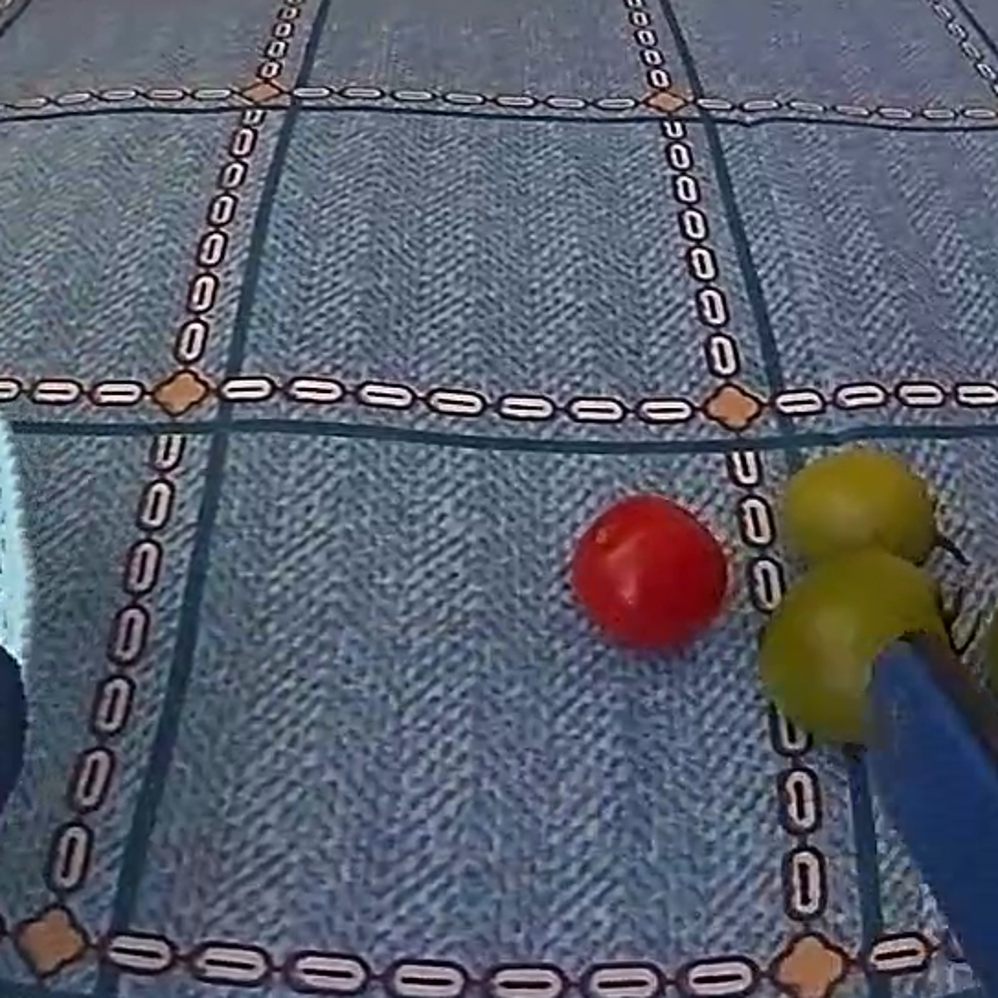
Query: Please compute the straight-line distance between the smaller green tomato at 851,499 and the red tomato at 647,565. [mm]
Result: 44 mm
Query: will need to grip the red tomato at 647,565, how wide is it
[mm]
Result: 29 mm
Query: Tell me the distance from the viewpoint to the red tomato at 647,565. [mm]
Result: 204 mm
